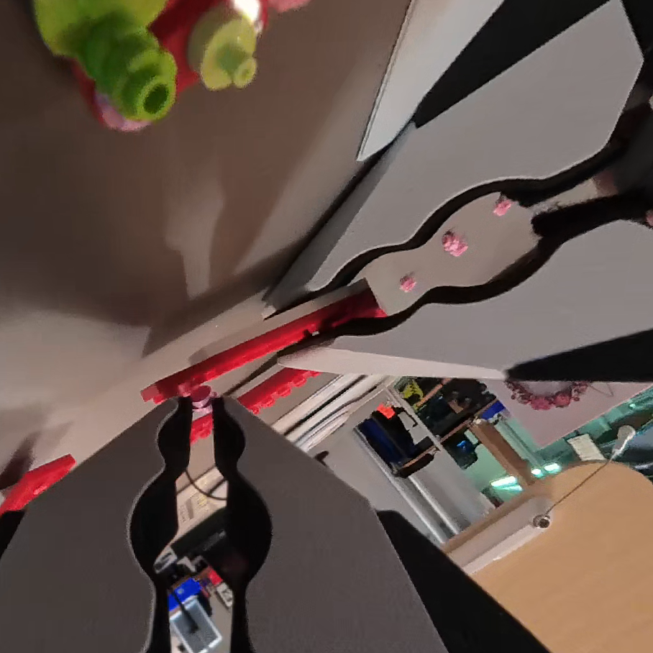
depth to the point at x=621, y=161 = 176 mm
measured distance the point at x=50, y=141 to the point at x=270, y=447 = 63 mm
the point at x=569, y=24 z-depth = 143 mm
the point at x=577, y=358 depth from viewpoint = 149 mm
